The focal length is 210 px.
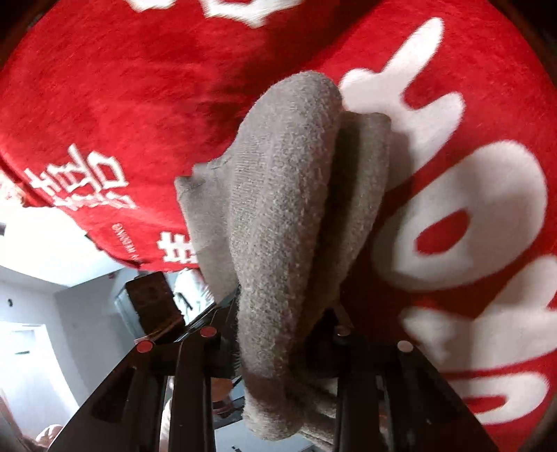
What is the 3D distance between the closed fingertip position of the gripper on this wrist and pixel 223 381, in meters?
0.205

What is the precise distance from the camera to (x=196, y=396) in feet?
0.152

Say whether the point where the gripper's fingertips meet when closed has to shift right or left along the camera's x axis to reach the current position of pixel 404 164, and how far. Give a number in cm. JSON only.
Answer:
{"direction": "right", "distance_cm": 7.1}

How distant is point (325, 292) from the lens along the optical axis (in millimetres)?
82

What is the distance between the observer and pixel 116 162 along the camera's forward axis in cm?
22.5

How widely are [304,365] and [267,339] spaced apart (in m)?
0.029

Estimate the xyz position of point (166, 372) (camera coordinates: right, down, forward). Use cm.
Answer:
(-4.1, 5.2, 6.2)

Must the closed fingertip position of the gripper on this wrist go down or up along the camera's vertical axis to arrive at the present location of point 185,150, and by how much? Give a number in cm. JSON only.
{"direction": "up", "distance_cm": 13.7}

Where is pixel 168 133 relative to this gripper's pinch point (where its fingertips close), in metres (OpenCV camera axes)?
(-0.117, -0.149, 0.065)

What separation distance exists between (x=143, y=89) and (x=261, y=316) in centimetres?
21.3

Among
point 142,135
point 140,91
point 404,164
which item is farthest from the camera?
point 142,135

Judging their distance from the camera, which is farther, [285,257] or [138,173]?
[138,173]

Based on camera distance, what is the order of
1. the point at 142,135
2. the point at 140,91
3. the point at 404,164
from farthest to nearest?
the point at 142,135
the point at 140,91
the point at 404,164

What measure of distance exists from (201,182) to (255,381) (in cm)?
16.2

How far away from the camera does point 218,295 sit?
0.626 feet

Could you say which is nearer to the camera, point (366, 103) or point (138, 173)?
point (366, 103)

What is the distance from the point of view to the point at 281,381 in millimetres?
69

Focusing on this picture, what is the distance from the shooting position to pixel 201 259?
18.7 centimetres

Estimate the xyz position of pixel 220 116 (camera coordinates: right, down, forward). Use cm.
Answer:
(-5.4, -12.0, 18.4)

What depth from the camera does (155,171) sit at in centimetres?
25.3

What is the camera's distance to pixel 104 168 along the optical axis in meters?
0.232

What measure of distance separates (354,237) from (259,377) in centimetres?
6.5

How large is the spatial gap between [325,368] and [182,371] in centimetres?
5.0

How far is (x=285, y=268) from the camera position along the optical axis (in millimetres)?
68

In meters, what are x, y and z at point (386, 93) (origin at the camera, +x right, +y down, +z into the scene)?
(0.068, -0.086, 0.094)

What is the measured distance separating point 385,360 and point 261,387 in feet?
0.158

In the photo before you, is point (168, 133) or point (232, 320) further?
point (168, 133)
